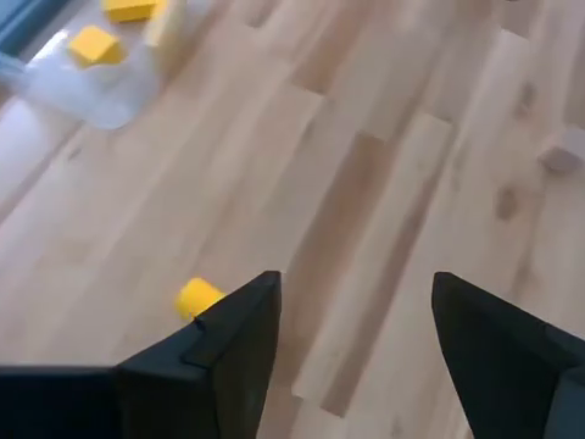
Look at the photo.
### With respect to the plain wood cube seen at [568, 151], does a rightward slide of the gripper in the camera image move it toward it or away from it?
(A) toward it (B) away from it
A

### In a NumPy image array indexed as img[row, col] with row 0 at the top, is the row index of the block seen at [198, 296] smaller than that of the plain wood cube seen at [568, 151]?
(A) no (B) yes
A

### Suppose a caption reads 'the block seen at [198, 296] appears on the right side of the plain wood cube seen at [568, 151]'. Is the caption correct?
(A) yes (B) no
B

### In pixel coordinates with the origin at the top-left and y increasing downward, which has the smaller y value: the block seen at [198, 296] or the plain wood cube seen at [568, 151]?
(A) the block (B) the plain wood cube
B

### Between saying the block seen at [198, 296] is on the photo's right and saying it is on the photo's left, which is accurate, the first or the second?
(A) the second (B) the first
A

